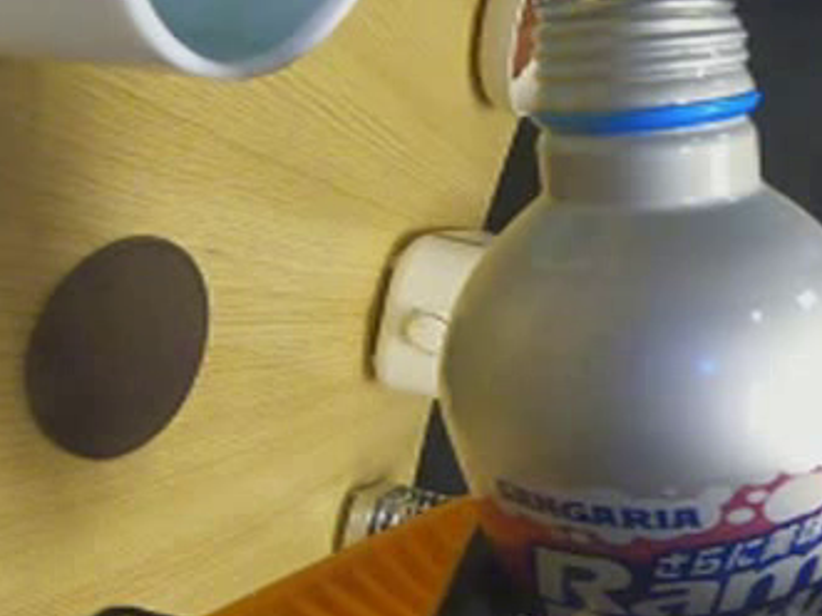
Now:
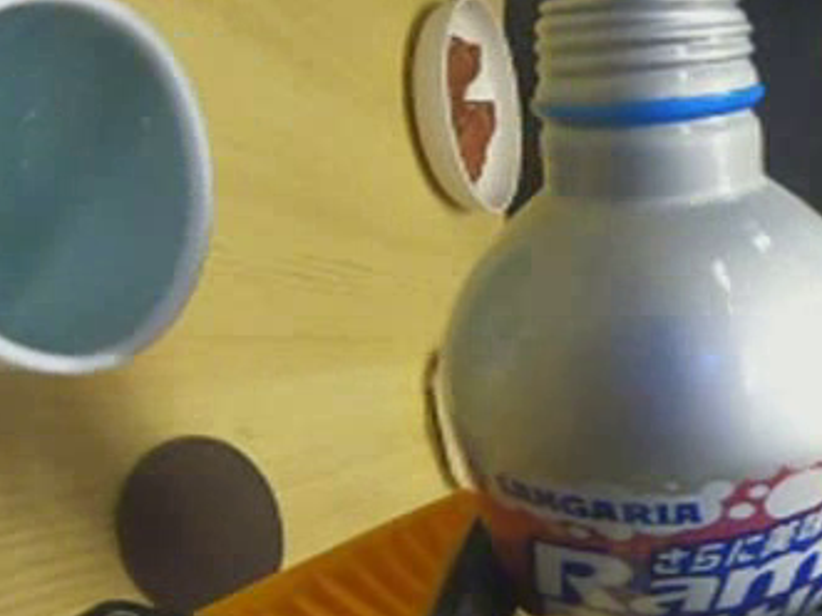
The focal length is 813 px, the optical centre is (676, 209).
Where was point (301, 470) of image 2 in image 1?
[246, 309]
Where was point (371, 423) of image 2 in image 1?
[328, 284]
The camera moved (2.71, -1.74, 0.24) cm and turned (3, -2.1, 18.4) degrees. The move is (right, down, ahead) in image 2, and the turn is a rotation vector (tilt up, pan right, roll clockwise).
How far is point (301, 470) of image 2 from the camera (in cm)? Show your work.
Same point in image 1: (246, 309)
Lens distortion: too large to triangulate
Depth ≈ 33.8 cm
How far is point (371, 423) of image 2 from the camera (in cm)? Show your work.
Same point in image 1: (328, 284)
Lens distortion: too large to triangulate
Depth ≈ 42.5 cm
